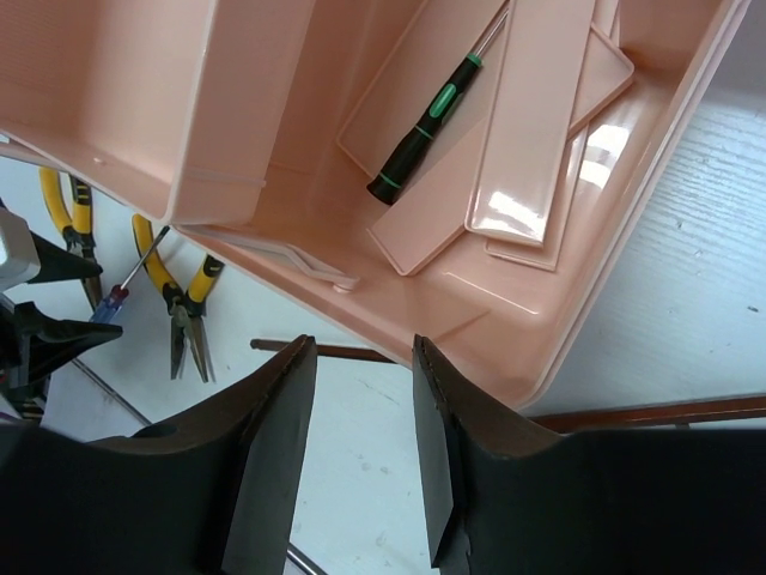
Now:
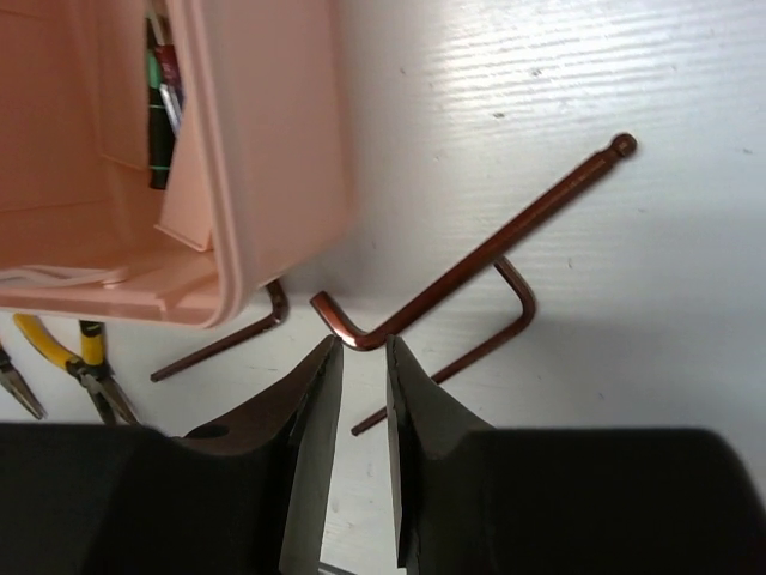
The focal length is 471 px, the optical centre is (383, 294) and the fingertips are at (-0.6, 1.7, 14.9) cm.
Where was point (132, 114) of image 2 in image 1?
[384, 119]
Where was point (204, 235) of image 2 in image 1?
[410, 262]
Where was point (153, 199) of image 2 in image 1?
[358, 198]
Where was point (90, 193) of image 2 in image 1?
[304, 165]
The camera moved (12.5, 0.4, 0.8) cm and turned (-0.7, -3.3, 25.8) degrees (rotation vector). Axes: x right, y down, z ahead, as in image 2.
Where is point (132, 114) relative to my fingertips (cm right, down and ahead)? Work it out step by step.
Same point in image 1: (384, 119)
Lens distortion: small
Without the rotation = (384, 119) rotated by (0.7, 3.3, -25.8) degrees = (333, 124)
Disparity in x = 333 - 132 = 201 px
Pixels from centre = 333 - 383 = -50 px
Depth = (focal length * move right - pixels from centre * move ahead) / disparity = (471 * 12.5 - (-50) * 0.8) / 201 = (5887.5 - (-40)) / 201 = 5927.5 / 201 = 29.5 cm
Right of the camera ~ -16.0 cm
Down from the camera ~ -11.5 cm
From the fingertips = (right, down, depth) - fingertips = (-16.0, -11.5, 29.5) - (-0.6, 1.7, 14.9) = (-15.4, -13.2, 14.6) cm
Is that point where the fingertips would close? no
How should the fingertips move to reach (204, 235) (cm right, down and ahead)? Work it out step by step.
Same point in image 1: (410, 262)
Lens distortion: small
Without the rotation = (410, 262) rotated by (0.7, 3.3, -25.8) degrees = (418, 242)
Disparity in x = 418 - 204 = 214 px
Pixels from centre = 418 - 383 = 35 px
Depth = (focal length * move right - pixels from centre * move ahead) / disparity = (471 * 12.5 - 35 * 0.8) / 214 = (5887.5 - 28) / 214 = 5859.5 / 214 = 27.4 cm
Right of the camera = (x - centre x) * depth / focal length = (204 - 383) * 27.4 / 471 = -10.4 cm
Down from the camera = (y - centre y) * depth / focal length = (235 - 294) * 27.4 / 471 = -3.4 cm
From the fingertips = (right, down, depth) - fingertips = (-10.4, -3.4, 27.4) - (-0.6, 1.7, 14.9) = (-9.8, -5.1, 12.5) cm
Is that point where the fingertips would close? no
